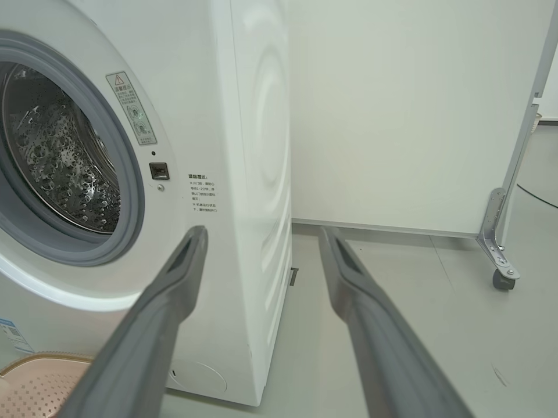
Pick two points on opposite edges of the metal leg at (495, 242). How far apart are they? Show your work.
Actual span: about 25.4 cm
Edges: (489, 200), (503, 289)
Apparent span = sqrt((503 - 489)^2 + (289 - 200)^2) = 90 px
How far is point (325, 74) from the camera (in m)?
0.76
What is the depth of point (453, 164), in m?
0.78
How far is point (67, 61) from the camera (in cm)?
31.2
